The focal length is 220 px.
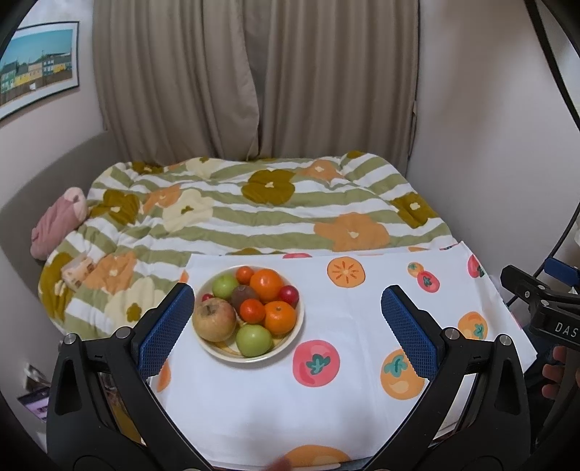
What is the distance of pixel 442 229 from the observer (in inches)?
29.29

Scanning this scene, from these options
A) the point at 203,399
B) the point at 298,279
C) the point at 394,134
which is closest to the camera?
the point at 203,399

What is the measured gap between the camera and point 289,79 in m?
1.11

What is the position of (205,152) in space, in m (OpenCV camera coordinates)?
(-0.522, -0.443, 1.298)

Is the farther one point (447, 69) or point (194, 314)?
point (447, 69)

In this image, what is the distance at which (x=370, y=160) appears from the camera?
114.0 centimetres

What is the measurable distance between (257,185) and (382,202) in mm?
587

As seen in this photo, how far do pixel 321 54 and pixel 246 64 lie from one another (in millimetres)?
443

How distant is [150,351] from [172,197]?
1.06 metres

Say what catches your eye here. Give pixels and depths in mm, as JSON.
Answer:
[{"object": "brown apple", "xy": [214, 320], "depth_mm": 297}, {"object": "counter", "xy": [326, 399], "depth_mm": 251}]

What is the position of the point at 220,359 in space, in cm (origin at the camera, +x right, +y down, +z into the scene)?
(-11.1, 22.3, 30.2)

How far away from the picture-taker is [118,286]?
0.59 m

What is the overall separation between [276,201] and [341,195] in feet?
0.94

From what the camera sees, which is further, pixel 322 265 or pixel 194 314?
pixel 322 265

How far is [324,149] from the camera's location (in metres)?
1.40

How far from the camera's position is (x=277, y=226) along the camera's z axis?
860 mm

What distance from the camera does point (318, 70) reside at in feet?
3.54

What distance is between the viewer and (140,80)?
3.140 ft
